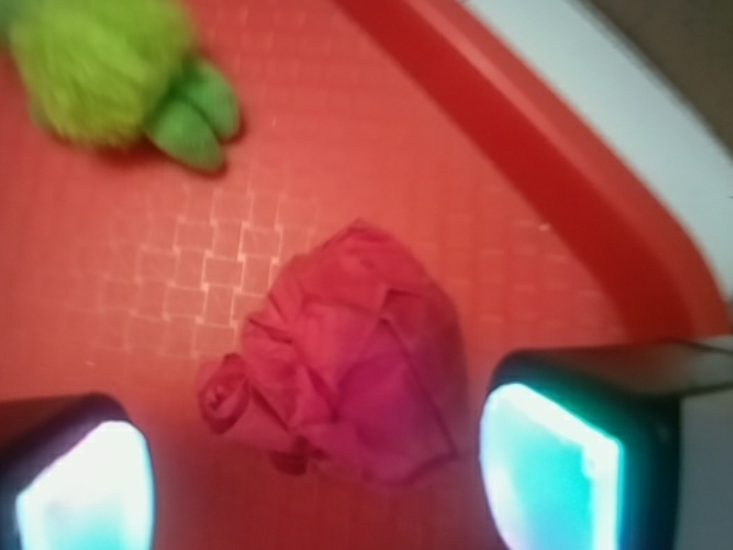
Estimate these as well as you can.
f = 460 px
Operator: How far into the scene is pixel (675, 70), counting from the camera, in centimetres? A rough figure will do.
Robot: It's about 14 cm away.
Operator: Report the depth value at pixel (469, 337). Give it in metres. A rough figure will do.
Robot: About 0.12 m from the camera.
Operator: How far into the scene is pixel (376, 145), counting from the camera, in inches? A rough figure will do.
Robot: Maybe 5 in.
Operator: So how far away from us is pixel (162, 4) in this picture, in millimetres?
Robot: Pixel (162, 4) sits about 93 mm away.
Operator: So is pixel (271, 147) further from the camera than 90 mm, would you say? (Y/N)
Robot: Y
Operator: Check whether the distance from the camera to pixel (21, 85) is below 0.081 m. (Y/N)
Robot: N
